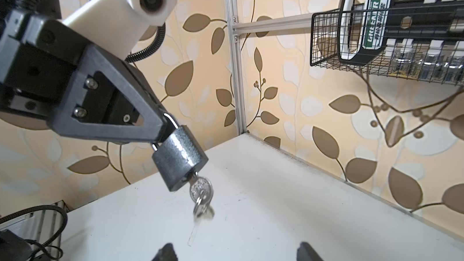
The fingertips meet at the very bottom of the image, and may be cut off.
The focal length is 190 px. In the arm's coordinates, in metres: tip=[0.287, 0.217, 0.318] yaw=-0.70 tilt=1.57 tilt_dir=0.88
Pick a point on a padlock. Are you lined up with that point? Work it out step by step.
Padlock: pixel (179, 157)
Where the gripper would land if lowered straight down: below the image
Error right in the image ~ -0.034 m
Error up in the image ~ 0.045 m
Image right, in the arm's axes = (cos(yaw), sin(yaw)) = (cos(-0.70), sin(-0.70)) = (0.765, -0.644)
Image up, in the arm's axes = (-sin(yaw), cos(yaw)) = (0.644, 0.765)
Move = error right * image right + error up * image up = -0.034 * (0.765, -0.644) + 0.045 * (0.644, 0.765) = (0.003, 0.056) m
Target = tip + move = (0.287, 0.217) + (0.003, 0.056) = (0.290, 0.273) m
Length of the move = sqrt(0.003**2 + 0.056**2) = 0.056 m
Lined up (within 0.02 m)? 0.056 >= 0.02, so no
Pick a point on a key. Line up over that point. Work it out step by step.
Key: pixel (200, 188)
Where the gripper would land if lowered straight down: below the image
Error right in the image ~ -0.021 m
Error up in the image ~ 0.036 m
Image right, in the arm's axes = (cos(yaw), sin(yaw)) = (cos(-0.70), sin(-0.70)) = (0.765, -0.644)
Image up, in the arm's axes = (-sin(yaw), cos(yaw)) = (0.644, 0.765)
Move = error right * image right + error up * image up = -0.021 * (0.765, -0.644) + 0.036 * (0.644, 0.765) = (0.007, 0.041) m
Target = tip + move = (0.287, 0.217) + (0.007, 0.041) = (0.294, 0.258) m
Length of the move = sqrt(0.007**2 + 0.041**2) = 0.042 m
Lined up before the move (within 0.02 m)? 0.042 >= 0.02, so no
